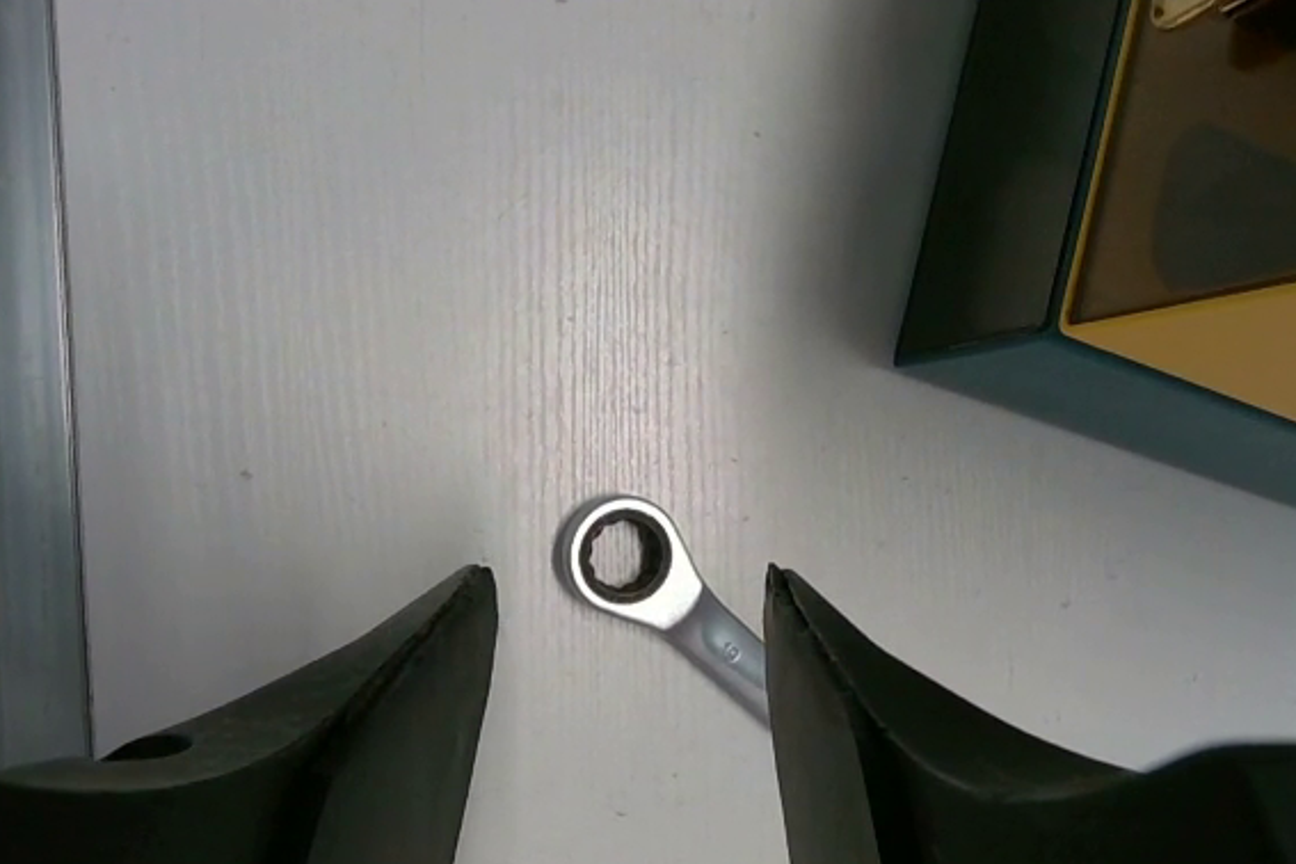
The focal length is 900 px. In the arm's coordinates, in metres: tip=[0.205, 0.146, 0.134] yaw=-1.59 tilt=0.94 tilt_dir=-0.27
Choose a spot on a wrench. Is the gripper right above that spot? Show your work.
Wrench: pixel (668, 597)
Where the gripper would land: (515, 549)
Error right in the picture ≈ 0.046 m
Error up in the picture ≈ -0.015 m
Picture right, in the arm's axes = (cos(yaw), sin(yaw)) = (cos(-1.59), sin(-1.59)) = (-0.019, -1.000)
Picture up, in the arm's axes = (-sin(yaw), cos(yaw)) = (1.000, -0.019)
Move = error right × picture right + error up × picture up = 0.046 × (-0.019, -1.000) + (-0.015) × (1.000, -0.019) = (-0.016, -0.046) m
Goal = tip + move = (0.205, 0.146) + (-0.016, -0.046) = (0.189, 0.100) m
Length of the move = √((-0.016)² + (-0.046)²) = 0.049 m
Lined up (within 0.02 m)? 0.049 ≥ 0.02, so no
